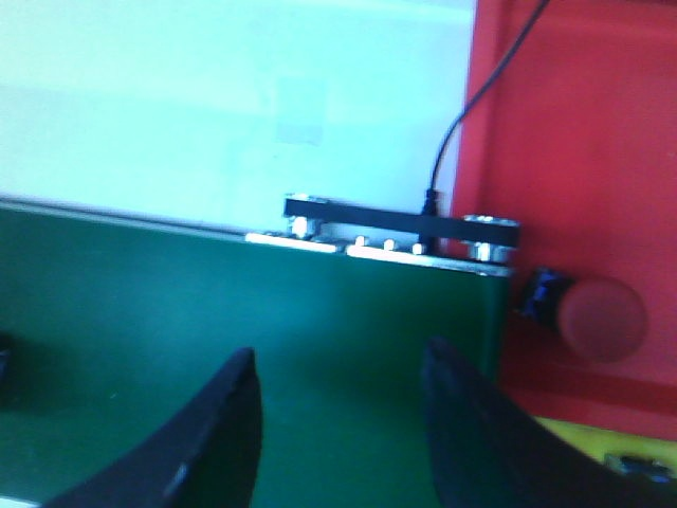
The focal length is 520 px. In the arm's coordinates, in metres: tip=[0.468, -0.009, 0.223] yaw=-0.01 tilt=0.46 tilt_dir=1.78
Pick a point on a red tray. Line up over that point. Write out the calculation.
Red tray: pixel (569, 145)
Where the gripper would land: (372, 330)
Offset right in the picture ≈ 0.117 m
Offset up in the picture ≈ 0.100 m
Picture right, in the arm's axes = (cos(yaw), sin(yaw)) = (cos(-0.01), sin(-0.01)) = (1.000, -0.010)
Picture up, in the arm's axes = (-sin(yaw), cos(yaw)) = (0.010, 1.000)
Move = offset right × picture right + offset up × picture up = 0.117 × (1.000, -0.010) + 0.100 × (0.010, 1.000) = (0.118, 0.099) m
Target = tip + move = (0.468, -0.009) + (0.118, 0.099) = (0.586, 0.090) m
Length of the move = √(0.118² + 0.099²) = 0.154 m
Lined up before moving (within 0.02 m)? 0.154 ≥ 0.02, so no
